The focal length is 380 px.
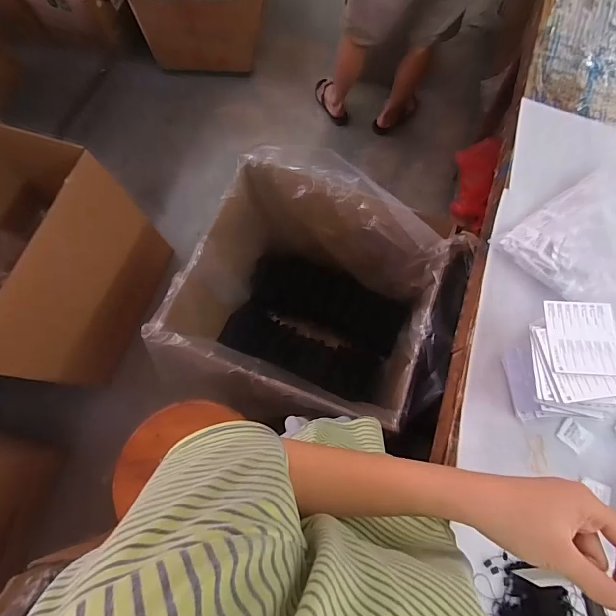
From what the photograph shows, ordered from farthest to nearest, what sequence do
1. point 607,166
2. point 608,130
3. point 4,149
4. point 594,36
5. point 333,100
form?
point 333,100
point 4,149
point 594,36
point 608,130
point 607,166

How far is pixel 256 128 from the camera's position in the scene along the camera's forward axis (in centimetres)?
173.2

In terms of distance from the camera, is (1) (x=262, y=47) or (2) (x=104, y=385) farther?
(1) (x=262, y=47)

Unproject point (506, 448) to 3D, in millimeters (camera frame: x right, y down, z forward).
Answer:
(307, 216, 587)

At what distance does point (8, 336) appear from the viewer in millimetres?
967

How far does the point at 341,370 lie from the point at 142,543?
4.014ft

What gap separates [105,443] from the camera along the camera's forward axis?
1.286m

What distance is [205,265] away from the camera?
0.961 meters

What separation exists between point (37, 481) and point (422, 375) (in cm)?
159.7

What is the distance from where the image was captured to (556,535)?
259 mm

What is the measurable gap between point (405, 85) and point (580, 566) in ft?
5.288

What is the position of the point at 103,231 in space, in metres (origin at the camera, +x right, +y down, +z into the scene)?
(-0.615, -0.231, 1.162)

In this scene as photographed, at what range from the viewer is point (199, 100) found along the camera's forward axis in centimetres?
176.3

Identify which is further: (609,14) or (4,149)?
(4,149)

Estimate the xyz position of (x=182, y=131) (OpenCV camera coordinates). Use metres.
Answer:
(-0.581, -0.823, 1.773)

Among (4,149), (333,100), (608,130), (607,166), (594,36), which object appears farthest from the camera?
(333,100)

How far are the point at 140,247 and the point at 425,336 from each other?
100.0 cm

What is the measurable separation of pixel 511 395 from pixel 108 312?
1159 millimetres

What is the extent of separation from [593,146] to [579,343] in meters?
0.421

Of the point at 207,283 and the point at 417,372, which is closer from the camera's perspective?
the point at 417,372

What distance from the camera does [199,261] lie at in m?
0.911

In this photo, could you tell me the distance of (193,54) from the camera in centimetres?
169.4

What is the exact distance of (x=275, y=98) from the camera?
5.716ft
